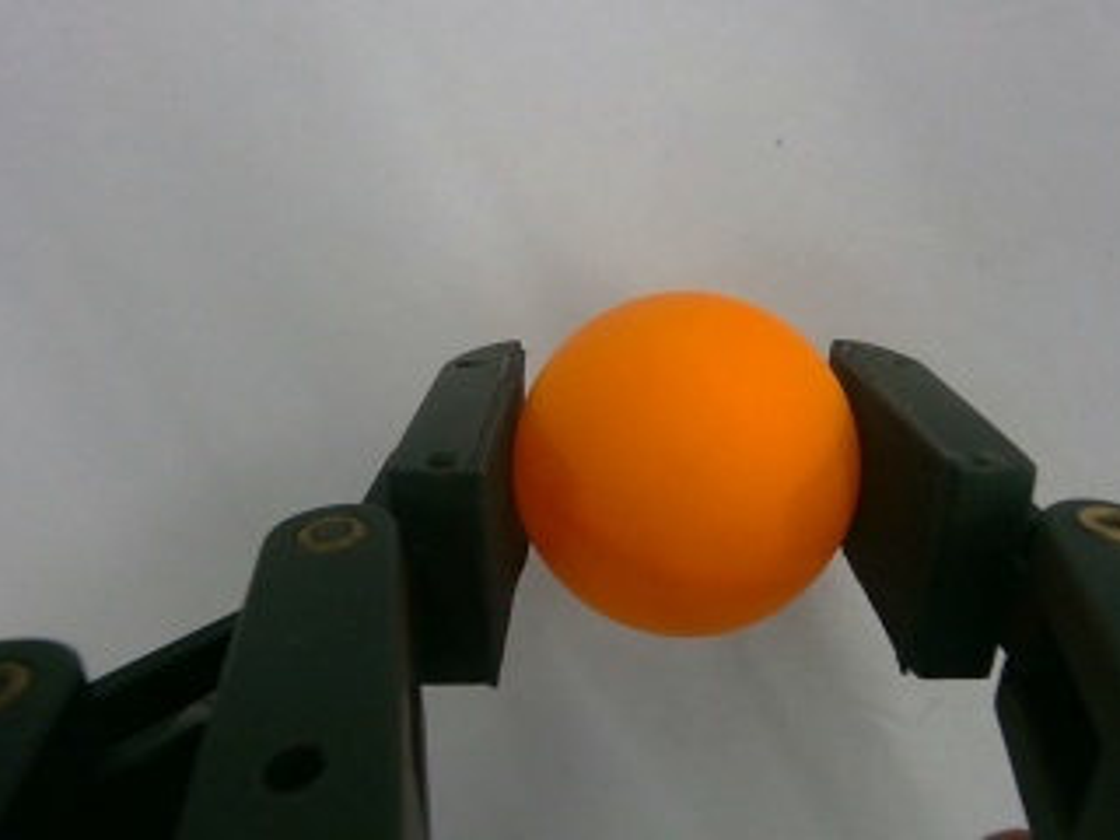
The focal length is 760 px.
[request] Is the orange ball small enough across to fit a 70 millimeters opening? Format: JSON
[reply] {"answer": true}
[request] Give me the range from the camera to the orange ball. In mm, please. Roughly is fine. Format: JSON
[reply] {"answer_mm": 86}
